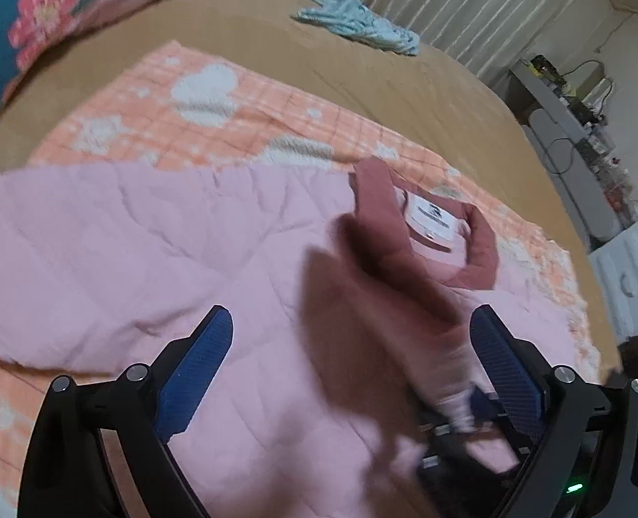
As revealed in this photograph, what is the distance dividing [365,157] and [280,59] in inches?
10.66

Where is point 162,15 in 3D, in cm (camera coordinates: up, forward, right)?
(46.6, 40.8, -33.3)

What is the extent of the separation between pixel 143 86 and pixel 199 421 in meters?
0.38

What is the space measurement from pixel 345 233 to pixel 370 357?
0.402ft

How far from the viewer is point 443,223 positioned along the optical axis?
1.239ft

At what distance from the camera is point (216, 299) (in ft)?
0.70

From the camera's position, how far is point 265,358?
0.695 ft

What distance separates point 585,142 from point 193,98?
2.41 meters

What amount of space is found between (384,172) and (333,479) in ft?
1.07

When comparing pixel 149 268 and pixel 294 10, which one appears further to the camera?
pixel 294 10

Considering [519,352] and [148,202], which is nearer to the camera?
[519,352]

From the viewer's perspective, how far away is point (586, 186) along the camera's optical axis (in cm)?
121.5

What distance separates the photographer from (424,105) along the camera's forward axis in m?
0.64

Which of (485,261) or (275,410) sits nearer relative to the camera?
(275,410)

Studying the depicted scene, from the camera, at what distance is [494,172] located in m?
0.63

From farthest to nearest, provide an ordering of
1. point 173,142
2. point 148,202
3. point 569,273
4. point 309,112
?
1. point 569,273
2. point 309,112
3. point 173,142
4. point 148,202

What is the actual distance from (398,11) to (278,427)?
262.3 centimetres

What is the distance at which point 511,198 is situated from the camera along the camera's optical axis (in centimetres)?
59.6

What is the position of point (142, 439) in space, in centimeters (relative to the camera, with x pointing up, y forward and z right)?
(-4.0, 5.0, -3.9)

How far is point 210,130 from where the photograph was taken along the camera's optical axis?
0.32m

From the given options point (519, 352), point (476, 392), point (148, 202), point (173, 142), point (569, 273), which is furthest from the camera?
point (569, 273)

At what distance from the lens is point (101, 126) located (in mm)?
262

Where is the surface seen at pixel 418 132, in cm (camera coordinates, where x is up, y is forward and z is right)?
(24.6, 54.1, 19.2)
